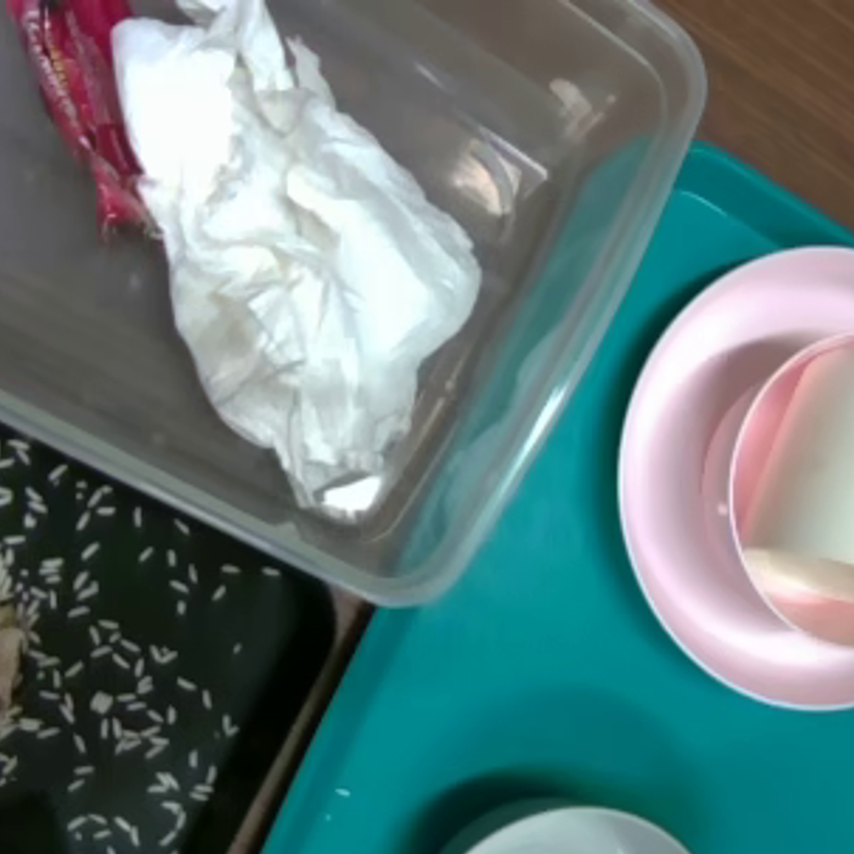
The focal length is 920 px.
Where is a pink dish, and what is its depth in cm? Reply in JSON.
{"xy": [813, 294], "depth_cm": 37.7}
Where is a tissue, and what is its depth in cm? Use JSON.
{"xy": [322, 266], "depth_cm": 29.6}
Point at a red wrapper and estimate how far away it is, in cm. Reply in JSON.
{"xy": [91, 131], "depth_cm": 27.7}
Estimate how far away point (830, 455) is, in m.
0.323
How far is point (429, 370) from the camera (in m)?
0.338
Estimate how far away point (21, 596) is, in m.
0.312
